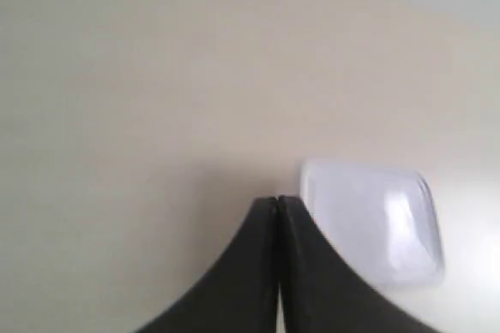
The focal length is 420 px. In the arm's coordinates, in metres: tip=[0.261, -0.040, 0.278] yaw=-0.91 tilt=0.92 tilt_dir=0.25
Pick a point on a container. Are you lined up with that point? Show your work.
Container: pixel (373, 222)
Where the gripper would land if it went straight down: (105, 293)
Gap right in the picture ≈ 0.296 m
Gap up in the picture ≈ 0.090 m
Picture right, in the arm's axes = (cos(yaw), sin(yaw)) = (cos(-0.91), sin(-0.91)) = (0.614, -0.790)
Picture up, in the arm's axes = (-sin(yaw), cos(yaw)) = (0.790, 0.614)
Move = gap right × picture right + gap up × picture up = 0.296 × (0.614, -0.790) + 0.090 × (0.790, 0.614) = (0.253, -0.179) m
Target = tip + move = (0.261, -0.040) + (0.253, -0.179) = (0.514, -0.219) m
Distance to move = √(0.253² + (-0.179)²) = 0.310 m
Lined up (within 0.02 m)? 0.310 ≥ 0.02, so no
